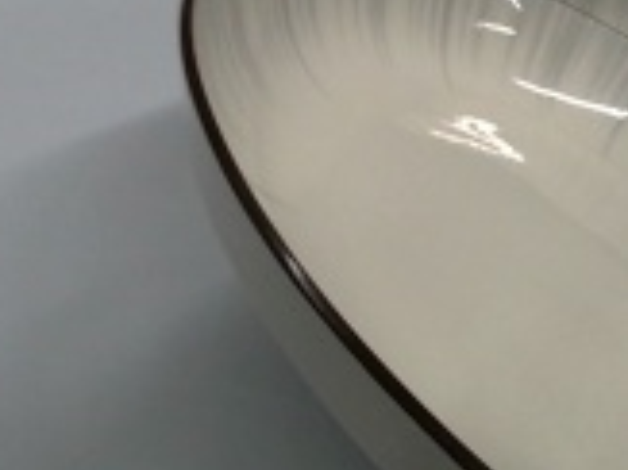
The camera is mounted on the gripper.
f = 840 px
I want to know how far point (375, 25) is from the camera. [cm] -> 20.7 cm
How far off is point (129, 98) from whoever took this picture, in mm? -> 230 mm
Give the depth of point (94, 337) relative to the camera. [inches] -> 7.2 in
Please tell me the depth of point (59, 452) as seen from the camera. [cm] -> 16.4 cm
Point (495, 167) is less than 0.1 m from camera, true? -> no
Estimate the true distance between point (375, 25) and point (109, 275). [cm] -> 8.9 cm
